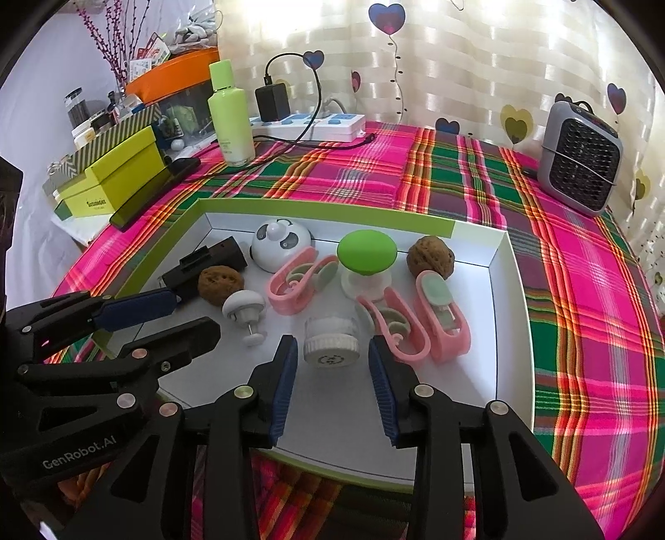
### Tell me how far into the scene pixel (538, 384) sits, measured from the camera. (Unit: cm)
10.3 cm

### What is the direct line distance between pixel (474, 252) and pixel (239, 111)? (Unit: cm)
30.7 cm

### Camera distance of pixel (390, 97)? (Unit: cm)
36.7 cm

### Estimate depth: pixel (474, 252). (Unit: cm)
15.3 cm

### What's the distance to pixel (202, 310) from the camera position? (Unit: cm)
15.9 cm

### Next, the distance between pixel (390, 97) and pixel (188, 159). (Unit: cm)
36.1 cm

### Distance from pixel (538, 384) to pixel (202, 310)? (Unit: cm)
22.1 cm

